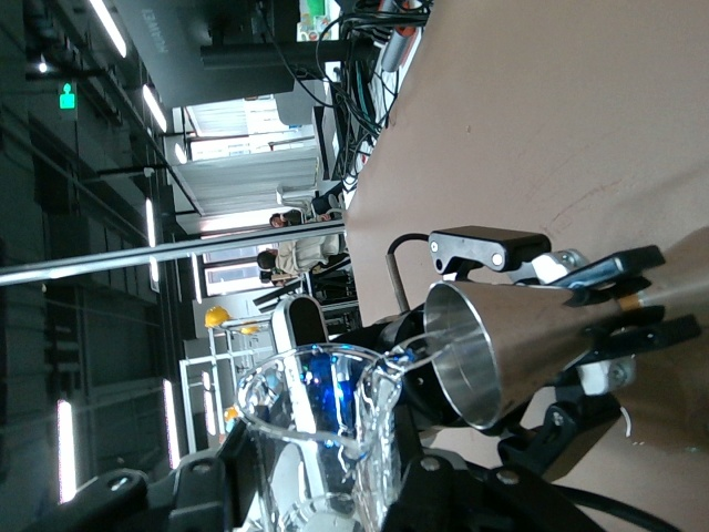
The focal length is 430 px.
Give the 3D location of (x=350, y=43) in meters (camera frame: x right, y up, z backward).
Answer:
(-0.012, 0.424, -0.807)

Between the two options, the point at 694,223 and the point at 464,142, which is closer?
the point at 694,223

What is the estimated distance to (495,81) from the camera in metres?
0.42

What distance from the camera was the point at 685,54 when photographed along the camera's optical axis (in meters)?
0.24

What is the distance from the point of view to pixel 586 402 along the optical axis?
170 mm

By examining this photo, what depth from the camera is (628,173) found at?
28.6 cm

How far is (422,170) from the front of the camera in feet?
2.17

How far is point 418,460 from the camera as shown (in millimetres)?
116

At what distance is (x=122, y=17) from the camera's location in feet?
2.43

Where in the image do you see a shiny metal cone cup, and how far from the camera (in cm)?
(499,345), 14.4 cm

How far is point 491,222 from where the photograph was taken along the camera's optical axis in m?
0.48

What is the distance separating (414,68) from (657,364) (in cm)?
50.6

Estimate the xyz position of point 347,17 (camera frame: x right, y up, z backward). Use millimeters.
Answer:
(-14, 365, -621)

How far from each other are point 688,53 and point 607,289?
17.3cm

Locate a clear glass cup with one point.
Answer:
(316, 426)

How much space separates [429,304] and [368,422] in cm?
6.3

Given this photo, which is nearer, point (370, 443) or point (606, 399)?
point (370, 443)

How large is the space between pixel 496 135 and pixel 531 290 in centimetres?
31.9
